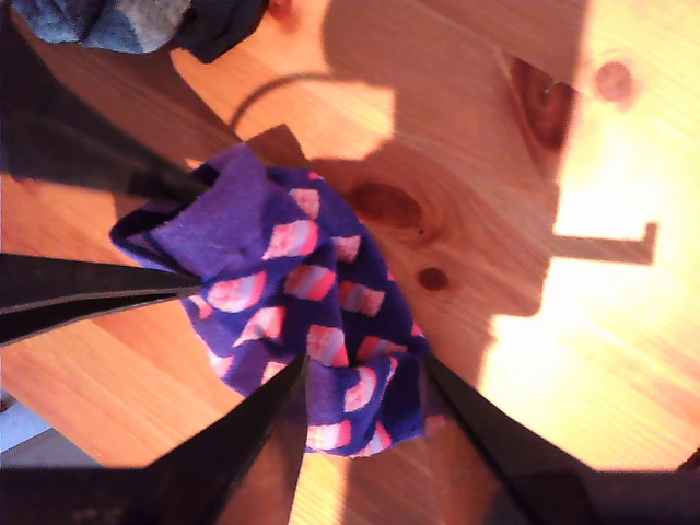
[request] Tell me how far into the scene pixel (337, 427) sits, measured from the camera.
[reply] Roughly 20.1 cm.
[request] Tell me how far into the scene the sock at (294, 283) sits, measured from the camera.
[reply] Roughly 19.9 cm.
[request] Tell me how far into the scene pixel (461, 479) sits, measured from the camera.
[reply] Roughly 9.6 cm.
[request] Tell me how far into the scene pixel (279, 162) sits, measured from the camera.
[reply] Roughly 24.5 cm.
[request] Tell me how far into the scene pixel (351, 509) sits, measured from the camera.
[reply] Roughly 27.4 cm.
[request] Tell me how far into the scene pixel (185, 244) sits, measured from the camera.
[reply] Roughly 16.8 cm.
